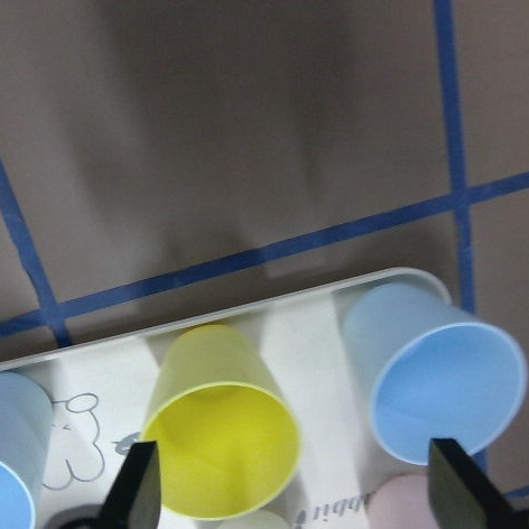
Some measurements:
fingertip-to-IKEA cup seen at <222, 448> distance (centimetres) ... 12.5
